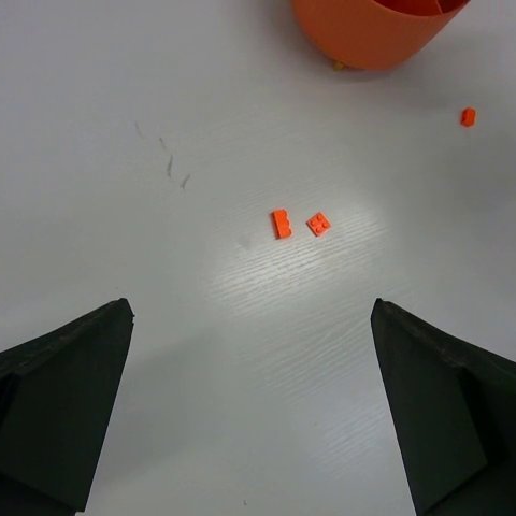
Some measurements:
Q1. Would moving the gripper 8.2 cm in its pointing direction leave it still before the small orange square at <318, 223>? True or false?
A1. True.

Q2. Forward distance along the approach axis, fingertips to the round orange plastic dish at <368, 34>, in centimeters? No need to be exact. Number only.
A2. 27

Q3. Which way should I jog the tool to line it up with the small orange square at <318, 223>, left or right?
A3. right

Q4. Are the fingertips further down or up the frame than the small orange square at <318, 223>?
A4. Down.

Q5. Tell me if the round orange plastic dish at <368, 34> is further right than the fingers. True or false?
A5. True.

